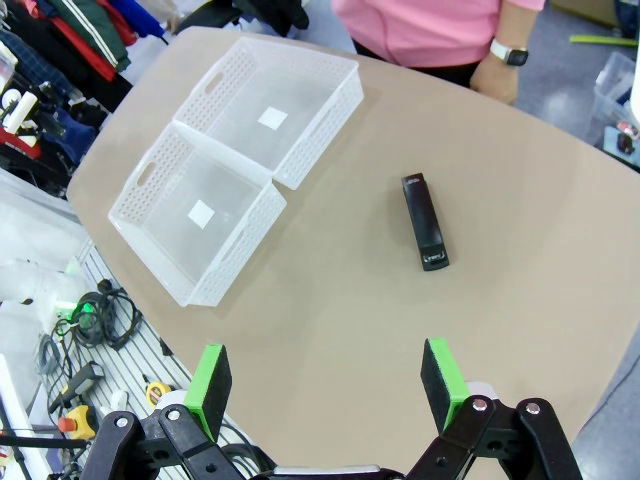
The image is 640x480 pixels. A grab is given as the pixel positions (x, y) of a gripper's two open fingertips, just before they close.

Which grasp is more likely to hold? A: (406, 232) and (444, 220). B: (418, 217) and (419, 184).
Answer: A

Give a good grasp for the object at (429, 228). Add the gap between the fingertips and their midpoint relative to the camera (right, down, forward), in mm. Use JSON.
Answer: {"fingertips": [[406, 229], [444, 219]], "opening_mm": 50, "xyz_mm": [131, -29, 441]}

